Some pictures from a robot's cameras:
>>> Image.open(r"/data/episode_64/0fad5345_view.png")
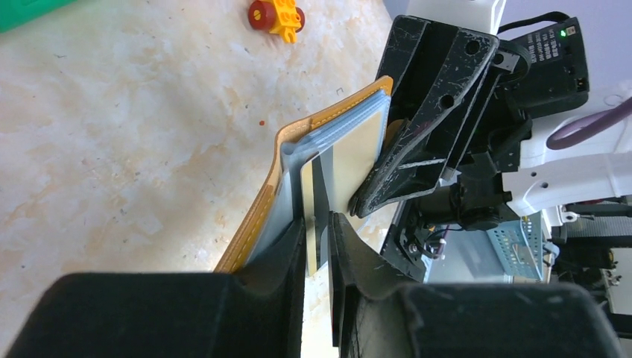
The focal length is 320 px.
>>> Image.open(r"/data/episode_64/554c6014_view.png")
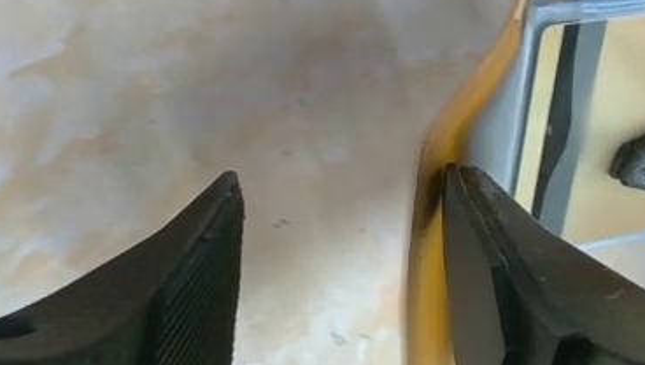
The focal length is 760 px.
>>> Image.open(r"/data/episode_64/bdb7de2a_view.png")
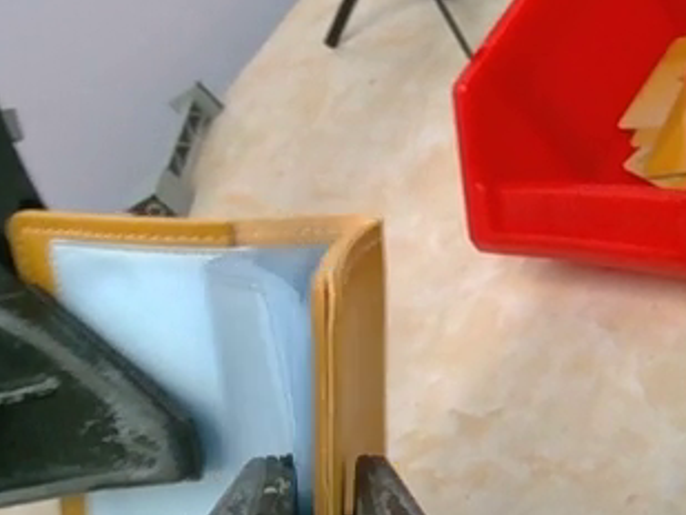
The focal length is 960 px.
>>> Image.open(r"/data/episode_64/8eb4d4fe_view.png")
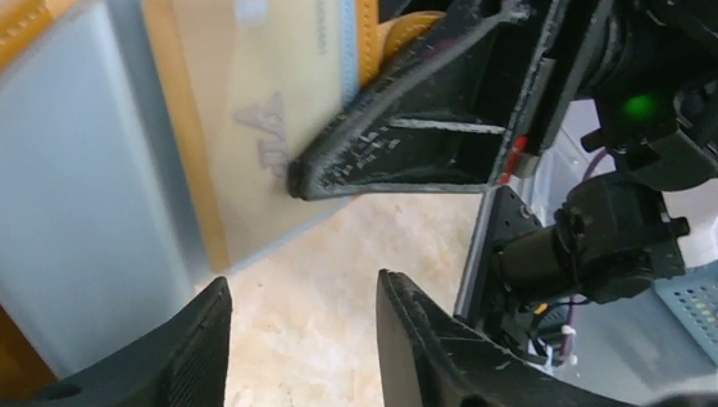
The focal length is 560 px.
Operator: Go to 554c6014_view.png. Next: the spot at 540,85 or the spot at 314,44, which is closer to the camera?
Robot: the spot at 540,85
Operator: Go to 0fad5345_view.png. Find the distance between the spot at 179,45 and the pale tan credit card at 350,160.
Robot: approximately 203 millimeters
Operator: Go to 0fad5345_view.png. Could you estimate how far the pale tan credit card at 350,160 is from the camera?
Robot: approximately 151 millimeters
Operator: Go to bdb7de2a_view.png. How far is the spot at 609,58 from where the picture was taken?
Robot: approximately 419 millimeters
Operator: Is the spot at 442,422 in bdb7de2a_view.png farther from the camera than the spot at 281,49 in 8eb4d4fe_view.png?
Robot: yes
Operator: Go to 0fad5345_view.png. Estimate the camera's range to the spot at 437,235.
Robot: approximately 555 millimeters
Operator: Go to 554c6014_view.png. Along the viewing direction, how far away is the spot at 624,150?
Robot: approximately 226 millimeters
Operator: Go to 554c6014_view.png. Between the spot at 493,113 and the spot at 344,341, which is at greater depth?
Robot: the spot at 344,341
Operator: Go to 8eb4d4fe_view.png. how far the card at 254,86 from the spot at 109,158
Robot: approximately 48 millimeters
